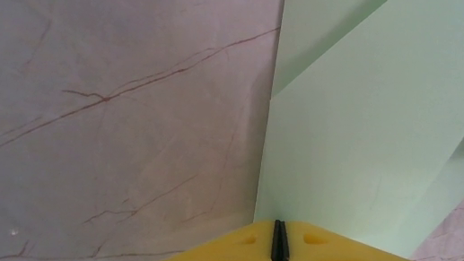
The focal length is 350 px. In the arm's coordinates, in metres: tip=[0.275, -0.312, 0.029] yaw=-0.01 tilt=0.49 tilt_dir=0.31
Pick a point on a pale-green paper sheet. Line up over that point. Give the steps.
Pale-green paper sheet: pixel (377, 148)
Going straight down, the gripper lands at: (266, 220)
Gap right in the image ~ 0.036 m
Gap up in the image ~ 0.016 m
Image right, in the arm's axes = (cos(yaw), sin(yaw)) = (cos(-0.01), sin(-0.01)) = (1.000, -0.010)
Image up, in the arm's axes = (-sin(yaw), cos(yaw)) = (0.010, 1.000)
Move = gap right * image right + gap up * image up = 0.036 * (1.000, -0.010) + 0.016 * (0.010, 1.000) = (0.036, 0.016) m
New position = tip + move = (0.275, -0.312) + (0.036, 0.016) = (0.311, -0.296) m
Distance to move = sqrt(0.036**2 + 0.016**2) = 0.039 m
Lined up already (within 0.02 m)? 0.039 >= 0.02, so no
